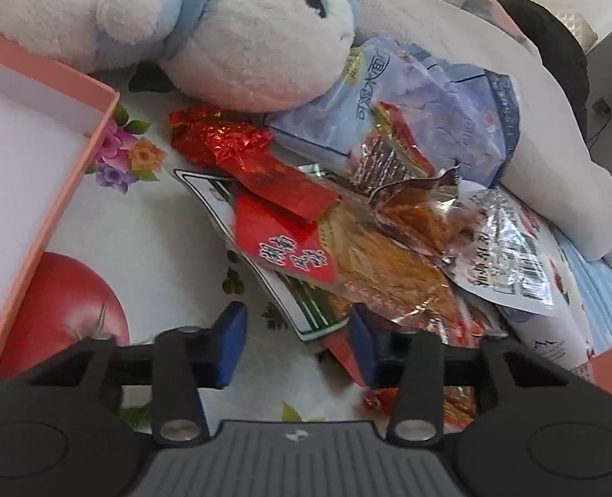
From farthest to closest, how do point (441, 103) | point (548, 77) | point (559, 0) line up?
point (559, 0) → point (548, 77) → point (441, 103)

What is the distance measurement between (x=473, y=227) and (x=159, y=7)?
0.243 m

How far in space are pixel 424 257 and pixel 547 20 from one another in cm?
112.0

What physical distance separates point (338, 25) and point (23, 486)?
25.1 centimetres

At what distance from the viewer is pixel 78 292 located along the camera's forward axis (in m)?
0.141

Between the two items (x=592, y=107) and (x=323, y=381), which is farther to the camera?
(x=592, y=107)

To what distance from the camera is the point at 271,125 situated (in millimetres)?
236

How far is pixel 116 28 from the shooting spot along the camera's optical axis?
0.461ft

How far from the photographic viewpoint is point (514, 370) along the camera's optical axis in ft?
0.286

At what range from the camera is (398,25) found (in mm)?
370

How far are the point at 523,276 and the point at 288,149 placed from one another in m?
0.201

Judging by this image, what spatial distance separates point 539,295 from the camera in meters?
0.269

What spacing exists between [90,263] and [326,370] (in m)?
0.125

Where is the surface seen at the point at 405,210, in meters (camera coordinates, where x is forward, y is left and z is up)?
(0.250, -0.064, 0.024)

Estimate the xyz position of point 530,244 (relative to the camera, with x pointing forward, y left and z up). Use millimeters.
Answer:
(287, -182, 0)

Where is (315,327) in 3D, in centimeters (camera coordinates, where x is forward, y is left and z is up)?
(16.8, -0.4, -3.4)

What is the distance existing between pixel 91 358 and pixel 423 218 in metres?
0.216

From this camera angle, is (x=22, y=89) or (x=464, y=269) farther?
(x=464, y=269)

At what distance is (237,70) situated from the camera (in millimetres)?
190

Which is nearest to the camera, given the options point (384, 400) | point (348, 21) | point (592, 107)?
point (384, 400)

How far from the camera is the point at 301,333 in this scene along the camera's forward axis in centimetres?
15.9

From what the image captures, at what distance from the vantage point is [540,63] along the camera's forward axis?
745 mm

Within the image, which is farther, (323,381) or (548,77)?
(548,77)
